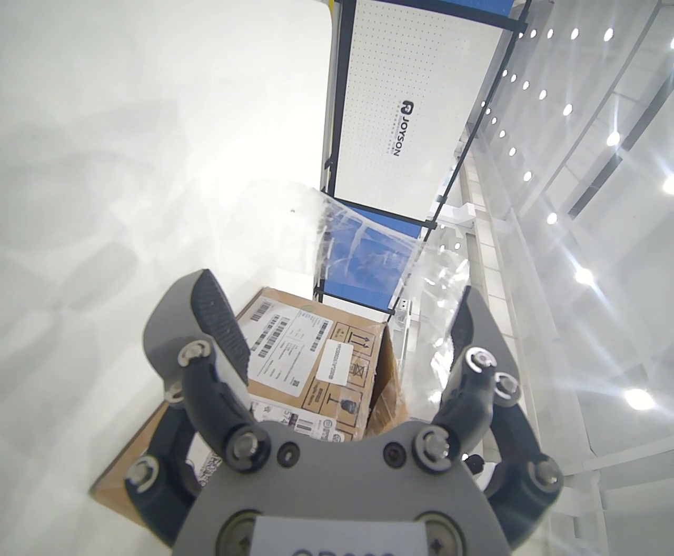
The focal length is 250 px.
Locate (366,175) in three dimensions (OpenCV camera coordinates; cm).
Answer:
(20.6, -92.8, 225.8)

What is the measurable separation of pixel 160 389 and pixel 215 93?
216 mm

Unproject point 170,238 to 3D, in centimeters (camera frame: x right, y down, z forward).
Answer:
(-11.1, -2.5, 15.7)

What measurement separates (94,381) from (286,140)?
25.9 cm

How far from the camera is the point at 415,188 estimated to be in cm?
221.2

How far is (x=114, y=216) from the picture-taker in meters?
0.12

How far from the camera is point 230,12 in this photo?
0.14m

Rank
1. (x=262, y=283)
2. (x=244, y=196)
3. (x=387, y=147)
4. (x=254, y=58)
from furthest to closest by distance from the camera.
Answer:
(x=387, y=147) → (x=262, y=283) → (x=244, y=196) → (x=254, y=58)

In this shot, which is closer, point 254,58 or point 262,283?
point 254,58

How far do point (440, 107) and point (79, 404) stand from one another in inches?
88.35

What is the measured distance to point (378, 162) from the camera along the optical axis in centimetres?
215.3

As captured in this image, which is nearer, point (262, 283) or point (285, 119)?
point (285, 119)

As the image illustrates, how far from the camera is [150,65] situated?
111 mm

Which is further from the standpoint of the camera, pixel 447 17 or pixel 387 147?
pixel 387 147

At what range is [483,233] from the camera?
7.61 metres

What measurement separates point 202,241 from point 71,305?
0.297 ft

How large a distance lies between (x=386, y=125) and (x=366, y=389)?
216.6cm

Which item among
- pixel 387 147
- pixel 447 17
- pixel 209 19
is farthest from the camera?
pixel 387 147

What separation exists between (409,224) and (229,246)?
2418 mm

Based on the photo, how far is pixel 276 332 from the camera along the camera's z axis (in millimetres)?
271

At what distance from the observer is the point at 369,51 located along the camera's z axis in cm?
165.7

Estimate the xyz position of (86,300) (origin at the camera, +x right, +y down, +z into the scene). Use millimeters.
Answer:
(-127, 11, 117)

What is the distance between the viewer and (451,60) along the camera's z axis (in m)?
1.56
